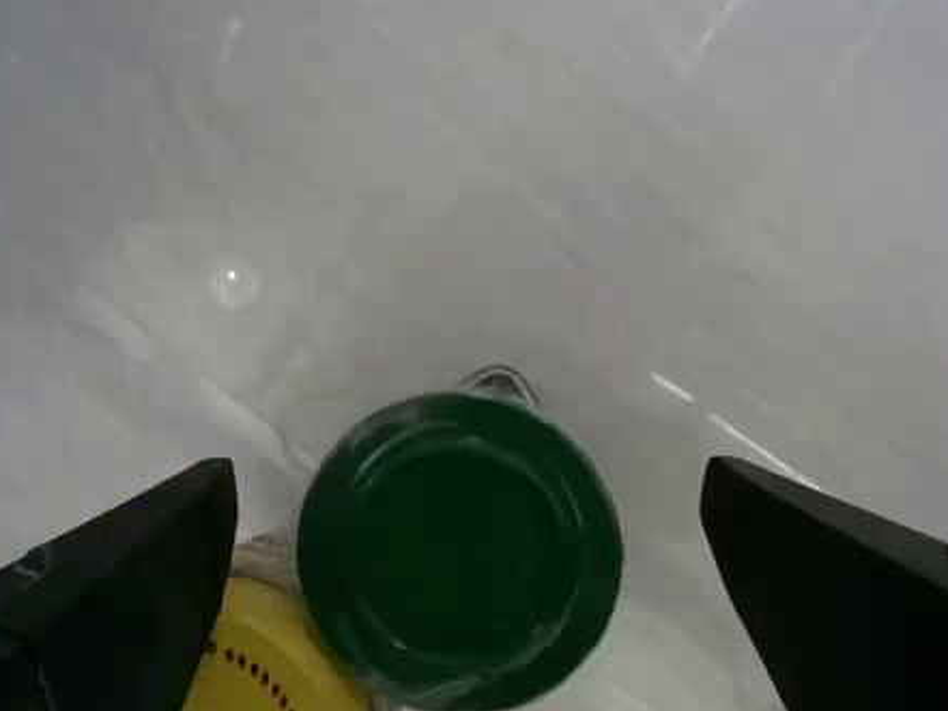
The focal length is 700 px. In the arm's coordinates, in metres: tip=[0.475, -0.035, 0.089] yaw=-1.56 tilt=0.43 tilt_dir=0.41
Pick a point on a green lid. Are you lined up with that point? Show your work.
Green lid: at (458, 546)
Where the gripper would land: (486, 497)
Error right in the image ~ -0.003 m
Error up in the image ~ -0.005 m
Image right, in the arm's axes = (cos(yaw), sin(yaw)) = (cos(-1.56), sin(-1.56)) = (0.011, -1.000)
Image up, in the arm's axes = (-sin(yaw), cos(yaw)) = (1.000, 0.011)
Move = error right * image right + error up * image up = -0.003 * (0.011, -1.000) + (-0.005) * (1.000, 0.011) = (-0.005, 0.003) m
New position = tip + move = (0.475, -0.035) + (-0.005, 0.003) = (0.470, -0.032) m
Length of the move = sqrt((-0.005)**2 + 0.003**2) = 0.006 m
Lined up (within 0.02 m)? 0.006 < 0.02, so yes
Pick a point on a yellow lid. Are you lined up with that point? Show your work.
Yellow lid: at (274, 682)
Where the gripper would land: (486, 497)
Error right in the image ~ -0.029 m
Error up in the image ~ -0.026 m
Image right, in the arm's axes = (cos(yaw), sin(yaw)) = (cos(-1.56), sin(-1.56)) = (0.011, -1.000)
Image up, in the arm's axes = (-sin(yaw), cos(yaw)) = (1.000, 0.011)
Move = error right * image right + error up * image up = -0.029 * (0.011, -1.000) + (-0.026) * (1.000, 0.011) = (-0.026, 0.029) m
New position = tip + move = (0.475, -0.035) + (-0.026, 0.029) = (0.449, -0.006) m
Length of the move = sqrt((-0.026)**2 + 0.029**2) = 0.039 m
Lined up (within 0.02 m)? 0.039 >= 0.02, so no
